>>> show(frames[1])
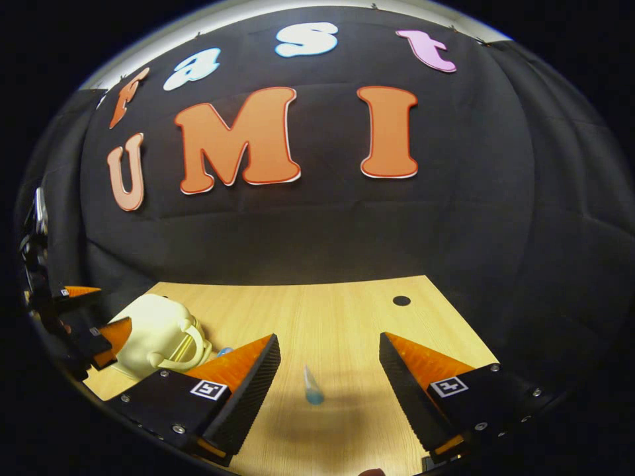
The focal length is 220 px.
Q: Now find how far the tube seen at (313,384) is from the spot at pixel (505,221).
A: 73.6 centimeters
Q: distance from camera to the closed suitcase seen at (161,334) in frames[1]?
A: 27.5 centimeters
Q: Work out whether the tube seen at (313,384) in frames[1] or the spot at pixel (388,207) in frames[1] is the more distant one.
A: the spot at pixel (388,207) in frames[1]
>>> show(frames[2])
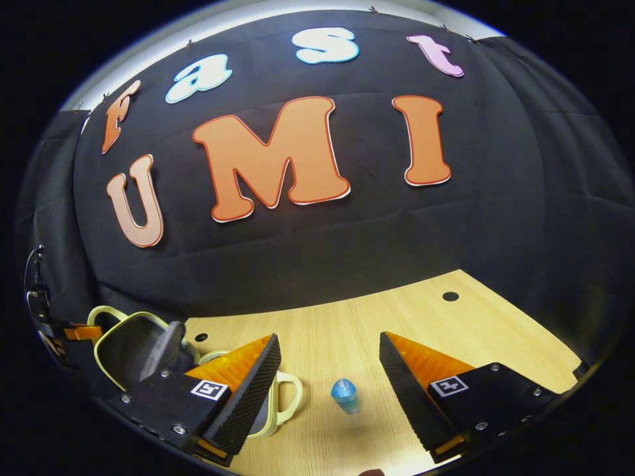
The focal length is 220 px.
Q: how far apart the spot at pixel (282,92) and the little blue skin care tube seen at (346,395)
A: 68.5 centimeters
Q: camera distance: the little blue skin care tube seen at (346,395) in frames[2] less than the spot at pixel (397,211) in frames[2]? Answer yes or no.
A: yes
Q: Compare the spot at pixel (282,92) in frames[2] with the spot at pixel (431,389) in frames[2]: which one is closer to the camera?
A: the spot at pixel (431,389) in frames[2]
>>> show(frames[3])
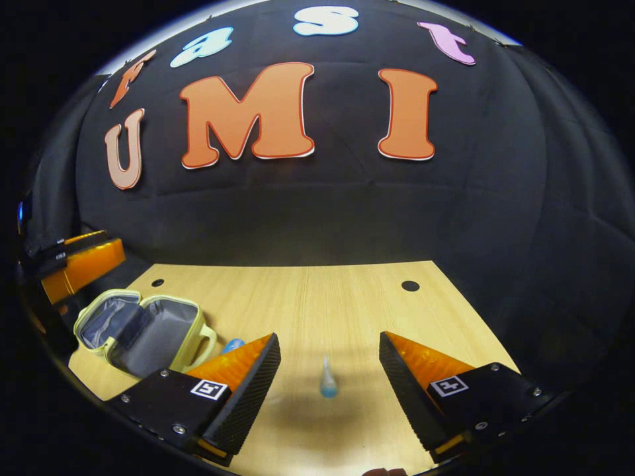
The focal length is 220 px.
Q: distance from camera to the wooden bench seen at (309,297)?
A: 52.6 centimeters
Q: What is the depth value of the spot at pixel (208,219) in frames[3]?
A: 56.8 centimeters
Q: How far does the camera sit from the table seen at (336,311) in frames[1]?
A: 53.3 centimeters
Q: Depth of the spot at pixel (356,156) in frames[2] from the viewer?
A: 47.2 centimeters
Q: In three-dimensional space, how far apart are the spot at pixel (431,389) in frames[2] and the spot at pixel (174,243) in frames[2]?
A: 66.8 centimeters
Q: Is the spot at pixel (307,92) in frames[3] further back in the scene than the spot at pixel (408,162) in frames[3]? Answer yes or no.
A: no
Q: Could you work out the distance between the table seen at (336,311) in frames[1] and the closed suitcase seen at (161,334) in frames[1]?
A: 42.9 centimeters
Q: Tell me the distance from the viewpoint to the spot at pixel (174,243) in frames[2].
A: 52.7 centimeters
